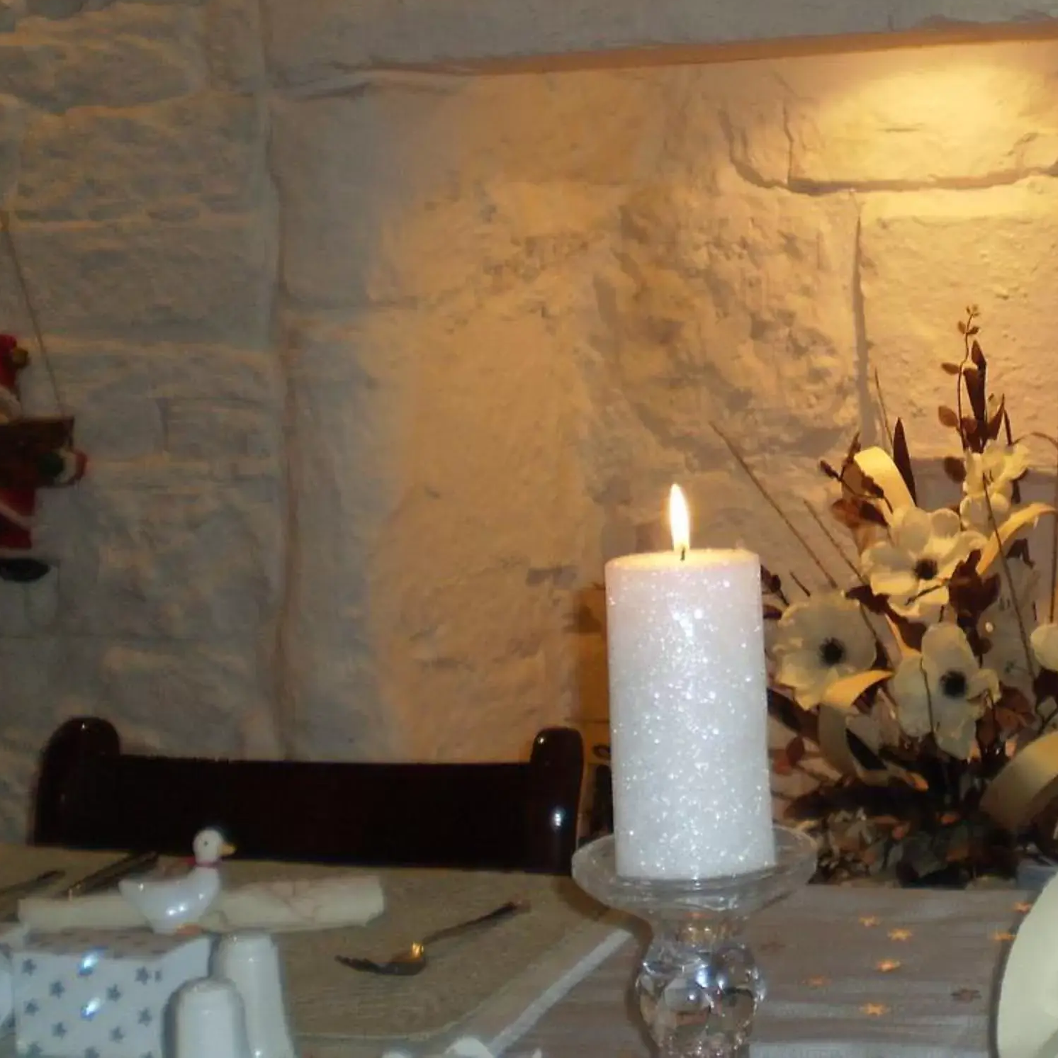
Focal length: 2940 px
Input: What is the Euclidean distance between the folded white napkin at [226, 910] and the floral arrangement at [983, 663]? Round it.
Output: ~0.8 metres
Input: In this picture, how far from the camera is the white pillar candle at [689, 710]? Round it.
Output: ~1.4 metres
Input: The floral arrangement at [983, 663] or the folded white napkin at [226, 910]: which one is farther away from the camera?
Output: the floral arrangement
Input: What's the overall length of the white pillar candle at [689, 710]? Round it.
Output: ~0.2 metres
Input: Compared to 0.1 metres, is the white pillar candle at [689, 710] wider? (yes/no)
Output: no
